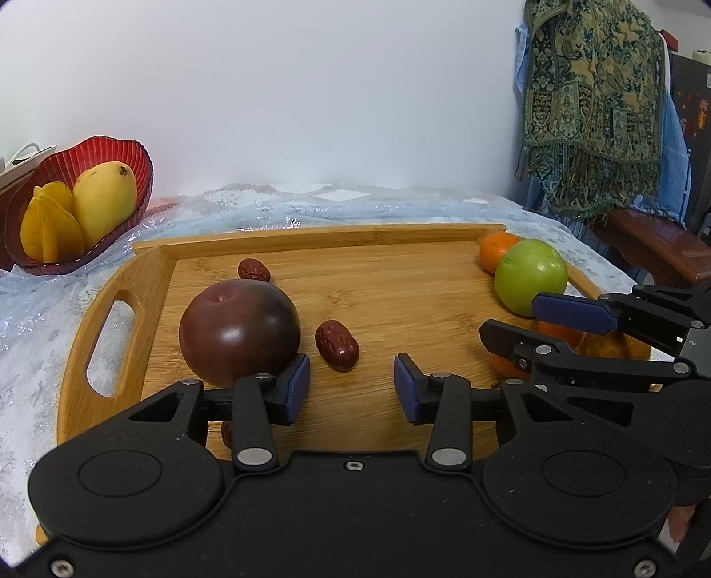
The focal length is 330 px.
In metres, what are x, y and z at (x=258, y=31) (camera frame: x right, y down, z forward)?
(-0.155, -0.406, 0.413)

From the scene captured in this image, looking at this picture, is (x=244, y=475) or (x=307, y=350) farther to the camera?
(x=307, y=350)

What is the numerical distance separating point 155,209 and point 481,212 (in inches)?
19.10

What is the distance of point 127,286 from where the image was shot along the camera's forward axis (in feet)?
0.626

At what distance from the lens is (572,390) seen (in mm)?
91

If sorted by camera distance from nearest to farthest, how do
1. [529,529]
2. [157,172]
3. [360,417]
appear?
[529,529]
[360,417]
[157,172]

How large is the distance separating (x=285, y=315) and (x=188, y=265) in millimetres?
147

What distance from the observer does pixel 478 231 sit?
336 mm

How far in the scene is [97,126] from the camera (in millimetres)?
407

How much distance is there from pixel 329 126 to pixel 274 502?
0.585 m

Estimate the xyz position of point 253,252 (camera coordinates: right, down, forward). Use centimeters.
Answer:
(-8.7, -2.4, 28.2)

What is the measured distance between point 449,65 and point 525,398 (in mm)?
642

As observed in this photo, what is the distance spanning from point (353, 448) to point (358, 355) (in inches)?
2.08

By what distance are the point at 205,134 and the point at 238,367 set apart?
489mm

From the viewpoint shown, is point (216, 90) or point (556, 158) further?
point (556, 158)

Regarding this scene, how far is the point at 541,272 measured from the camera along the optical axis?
0.211 metres

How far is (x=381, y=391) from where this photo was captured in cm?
17.4

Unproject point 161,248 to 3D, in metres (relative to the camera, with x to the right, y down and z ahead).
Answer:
(-0.167, -0.027, 0.252)

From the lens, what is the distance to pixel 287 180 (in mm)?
577

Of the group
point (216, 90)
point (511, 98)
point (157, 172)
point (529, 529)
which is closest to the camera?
point (529, 529)

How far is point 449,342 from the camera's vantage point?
8.29 inches

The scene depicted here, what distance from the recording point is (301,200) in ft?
1.550

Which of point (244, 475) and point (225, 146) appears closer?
point (244, 475)
